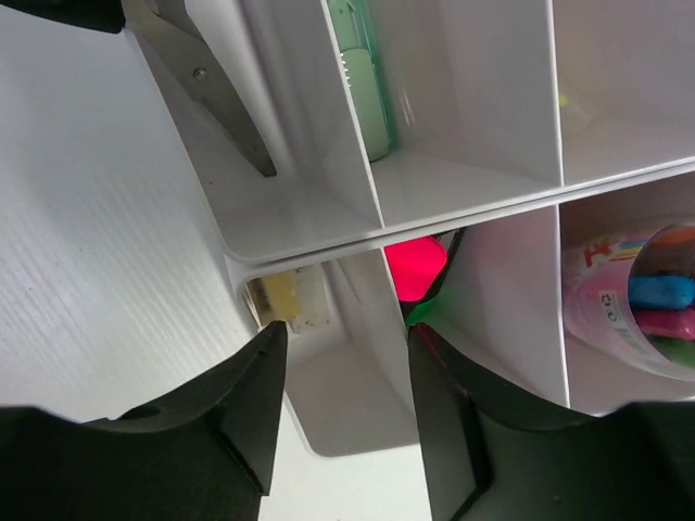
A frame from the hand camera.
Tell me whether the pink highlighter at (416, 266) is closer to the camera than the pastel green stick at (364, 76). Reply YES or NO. YES
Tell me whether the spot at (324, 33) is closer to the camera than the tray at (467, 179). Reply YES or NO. YES
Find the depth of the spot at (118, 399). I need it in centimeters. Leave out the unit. 21.2
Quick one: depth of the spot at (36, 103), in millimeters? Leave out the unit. 163
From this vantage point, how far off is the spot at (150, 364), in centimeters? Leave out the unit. 21.3
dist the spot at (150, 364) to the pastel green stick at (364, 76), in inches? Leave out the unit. 6.8
